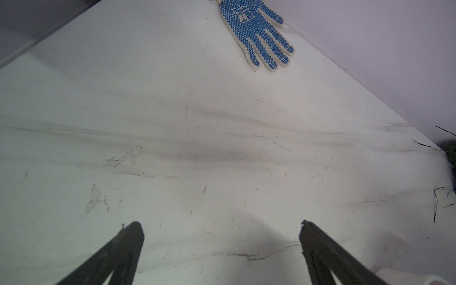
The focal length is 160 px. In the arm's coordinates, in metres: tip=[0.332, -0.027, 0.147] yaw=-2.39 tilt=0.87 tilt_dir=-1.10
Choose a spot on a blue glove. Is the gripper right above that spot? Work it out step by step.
Blue glove: at (247, 16)
Going straight down, the gripper lands at: (193, 215)
Offset right in the image ~ 0.088 m
Offset up in the image ~ 0.361 m
Image right, in the arm's axes = (cos(yaw), sin(yaw)) = (cos(-2.39), sin(-2.39)) = (-0.731, -0.683)
Image up, in the arm's axes = (-sin(yaw), cos(yaw)) = (0.683, -0.731)
Move = offset right * image right + offset up * image up = 0.088 * (-0.731, -0.683) + 0.361 * (0.683, -0.731) = (0.182, -0.324) m
Goal = tip + move = (0.332, -0.027) + (0.182, -0.324) = (0.514, -0.351) m
Distance to move = sqrt(0.182**2 + (-0.324)**2) = 0.372 m
Lined up (within 0.02 m)? 0.372 >= 0.02, so no
